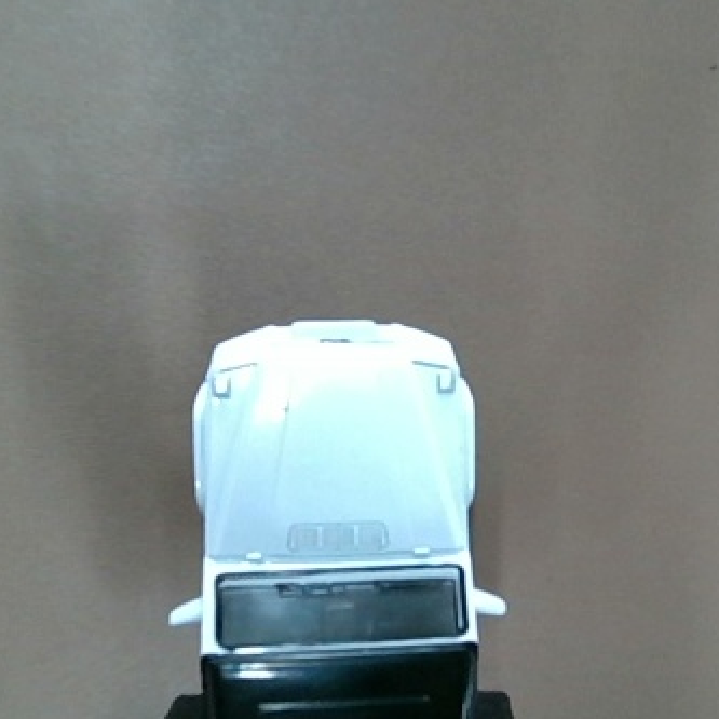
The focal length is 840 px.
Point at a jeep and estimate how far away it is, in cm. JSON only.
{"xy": [331, 478], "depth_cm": 13.6}
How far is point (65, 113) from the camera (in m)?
0.168
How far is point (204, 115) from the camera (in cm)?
17.2
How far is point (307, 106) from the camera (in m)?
0.174
